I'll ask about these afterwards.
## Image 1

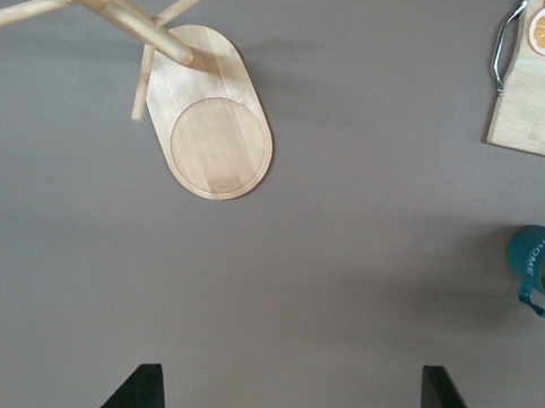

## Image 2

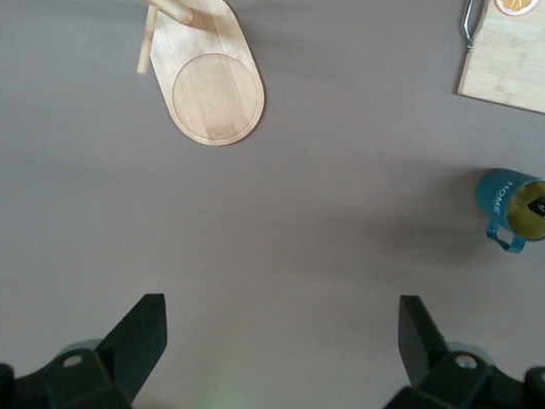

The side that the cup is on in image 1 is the right.
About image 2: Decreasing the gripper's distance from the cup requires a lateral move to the right.
